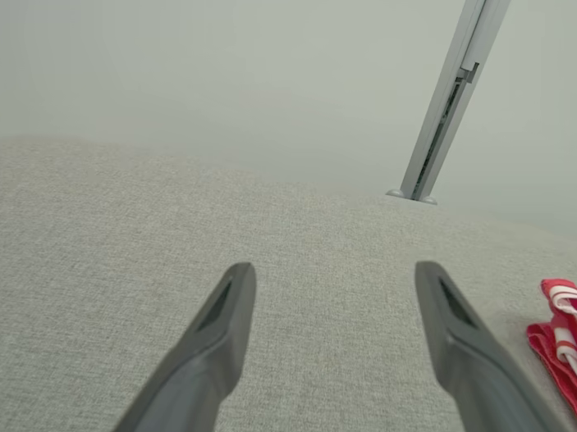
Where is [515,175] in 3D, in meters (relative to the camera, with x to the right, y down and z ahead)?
(0.453, -0.082, 0.762)

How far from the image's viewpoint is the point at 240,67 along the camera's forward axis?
2.330 ft

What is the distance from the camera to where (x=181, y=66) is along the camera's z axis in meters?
0.721

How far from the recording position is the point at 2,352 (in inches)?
8.42

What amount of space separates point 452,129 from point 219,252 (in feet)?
1.901

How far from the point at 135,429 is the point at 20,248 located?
10.30 inches

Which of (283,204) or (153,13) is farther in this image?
(153,13)

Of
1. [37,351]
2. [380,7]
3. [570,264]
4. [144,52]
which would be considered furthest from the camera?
[144,52]

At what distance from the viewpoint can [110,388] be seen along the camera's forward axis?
20.4cm

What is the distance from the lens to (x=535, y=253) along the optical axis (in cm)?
38.4

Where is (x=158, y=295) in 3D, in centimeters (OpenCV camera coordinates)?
(-7.8, 4.8, 25.8)

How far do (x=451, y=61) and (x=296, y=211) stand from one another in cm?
47.2

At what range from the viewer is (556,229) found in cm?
81.2

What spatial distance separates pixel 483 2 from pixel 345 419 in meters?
0.672

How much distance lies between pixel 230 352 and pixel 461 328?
4.6cm

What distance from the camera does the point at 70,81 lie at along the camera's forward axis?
754 mm

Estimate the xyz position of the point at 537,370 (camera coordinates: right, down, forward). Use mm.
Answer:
(156, 99, 237)

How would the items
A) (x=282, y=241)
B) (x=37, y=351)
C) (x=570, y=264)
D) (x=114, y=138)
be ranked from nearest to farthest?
(x=37, y=351) → (x=282, y=241) → (x=570, y=264) → (x=114, y=138)

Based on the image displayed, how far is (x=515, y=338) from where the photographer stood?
0.870ft

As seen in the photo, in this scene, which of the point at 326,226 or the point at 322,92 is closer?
the point at 326,226

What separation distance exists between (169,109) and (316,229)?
0.513 meters

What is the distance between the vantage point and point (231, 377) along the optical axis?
8.5 cm

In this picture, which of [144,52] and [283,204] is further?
[144,52]
